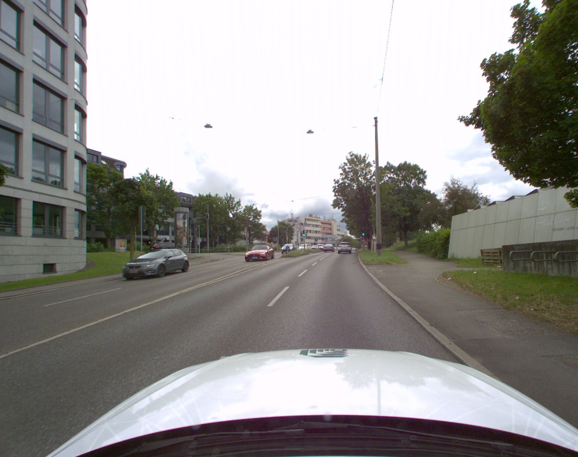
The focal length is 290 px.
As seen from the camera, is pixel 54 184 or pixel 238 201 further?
pixel 238 201

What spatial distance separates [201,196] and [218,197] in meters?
5.30

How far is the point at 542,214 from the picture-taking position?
11455 millimetres

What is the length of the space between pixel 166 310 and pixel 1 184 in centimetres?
1078

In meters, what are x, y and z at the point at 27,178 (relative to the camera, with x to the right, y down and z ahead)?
(-14.25, -2.69, 17.75)

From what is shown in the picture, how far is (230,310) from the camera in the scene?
21.4 ft

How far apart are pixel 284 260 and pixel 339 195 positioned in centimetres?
1551

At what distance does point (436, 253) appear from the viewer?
74.3 ft

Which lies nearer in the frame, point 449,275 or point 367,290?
point 367,290

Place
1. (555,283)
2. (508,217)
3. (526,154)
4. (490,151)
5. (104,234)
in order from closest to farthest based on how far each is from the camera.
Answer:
1. (526,154)
2. (490,151)
3. (555,283)
4. (508,217)
5. (104,234)

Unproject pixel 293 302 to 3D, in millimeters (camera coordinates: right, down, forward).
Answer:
(142, 1832, 7200)

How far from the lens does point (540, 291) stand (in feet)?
20.1

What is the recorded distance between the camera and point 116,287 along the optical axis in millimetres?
12027

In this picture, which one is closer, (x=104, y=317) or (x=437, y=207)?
(x=104, y=317)

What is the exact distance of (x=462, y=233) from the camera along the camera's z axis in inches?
720

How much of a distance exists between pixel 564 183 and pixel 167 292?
10434mm

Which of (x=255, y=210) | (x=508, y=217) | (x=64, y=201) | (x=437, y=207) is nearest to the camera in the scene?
(x=508, y=217)

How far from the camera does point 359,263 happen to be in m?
19.7

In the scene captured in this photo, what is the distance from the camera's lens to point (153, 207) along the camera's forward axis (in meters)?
21.7

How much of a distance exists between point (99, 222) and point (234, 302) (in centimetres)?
4525

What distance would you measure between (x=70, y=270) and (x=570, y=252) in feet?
83.3

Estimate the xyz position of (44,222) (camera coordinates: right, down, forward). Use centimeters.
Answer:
(-1754, -36, 2316)

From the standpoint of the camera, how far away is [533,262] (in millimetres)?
8571
